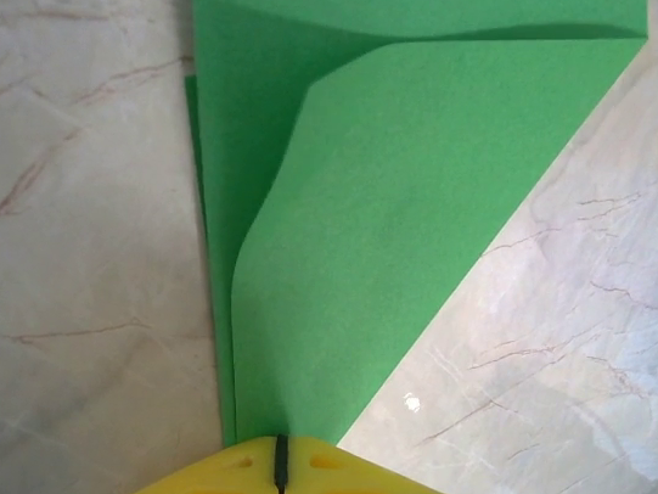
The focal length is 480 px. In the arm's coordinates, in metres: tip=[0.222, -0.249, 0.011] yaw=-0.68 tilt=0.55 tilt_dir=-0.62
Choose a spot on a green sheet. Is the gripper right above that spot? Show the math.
Green sheet: pixel (268, 43)
Where the gripper would land: (275, 457)
Error right in the picture ≈ -0.002 m
Error up in the picture ≈ 0.073 m
Picture right, in the arm's axes = (cos(yaw), sin(yaw)) = (cos(-0.68), sin(-0.68)) = (0.778, -0.629)
Picture up, in the arm's axes = (-sin(yaw), cos(yaw)) = (0.629, 0.778)
Move = error right * picture right + error up * picture up = -0.002 * (0.778, -0.629) + 0.073 * (0.629, 0.778) = (0.044, 0.058) m
Goal = tip + move = (0.222, -0.249) + (0.044, 0.058) = (0.266, -0.191) m
Length of the move = sqrt(0.044^2 + 0.058^2) = 0.073 m
Lined up (within 0.02 m)? 0.073 >= 0.02, so no
